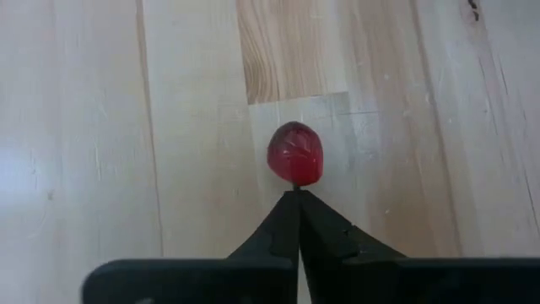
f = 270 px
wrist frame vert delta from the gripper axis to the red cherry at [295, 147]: up 2 cm
